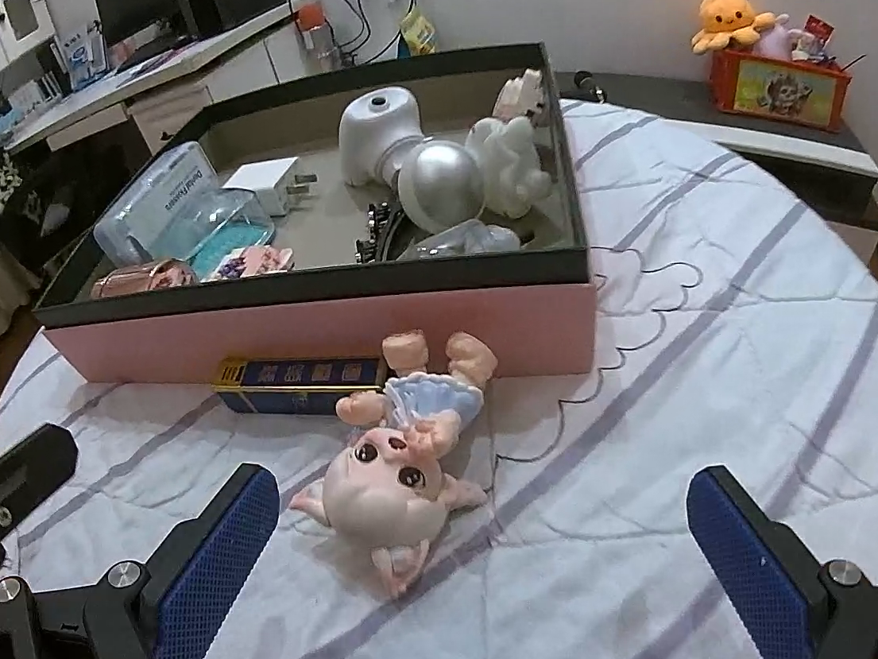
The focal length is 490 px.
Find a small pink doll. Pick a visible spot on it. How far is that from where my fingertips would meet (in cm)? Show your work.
Where the fingertips would meet: pixel (483, 467), depth ≈ 12.9 cm
Small pink doll: pixel (389, 495), depth ≈ 13.0 cm
Ahead = object depth - fingertip depth = 13.0 - 12.9 = 0.1 cm
Right of the fingertips ≈ -2.6 cm
Down from the fingertips ≈ 0.9 cm
Straight-line distance = √(ahead² + right² + down²) = √(0.1² + (-2.6)² + 0.9²) = 2.8 cm
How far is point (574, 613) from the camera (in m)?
0.13
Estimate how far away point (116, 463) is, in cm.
17.9
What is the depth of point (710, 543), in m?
0.09
